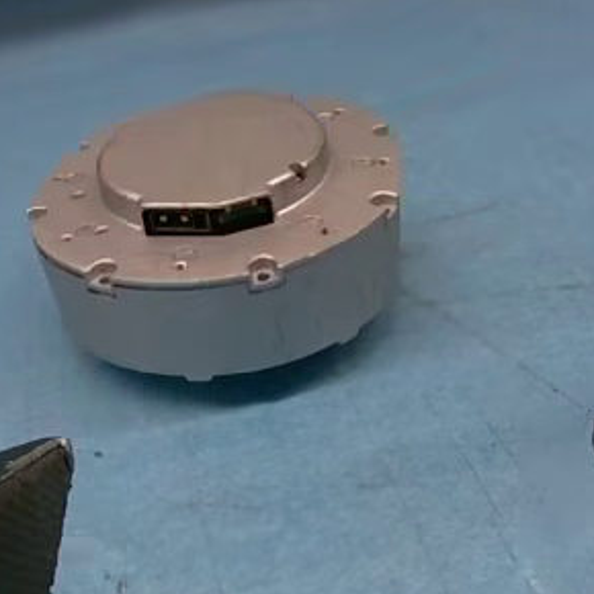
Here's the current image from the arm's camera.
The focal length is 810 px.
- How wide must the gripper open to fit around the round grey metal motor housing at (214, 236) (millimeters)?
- 88 millimeters
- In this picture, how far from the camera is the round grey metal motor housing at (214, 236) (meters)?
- 0.192 meters
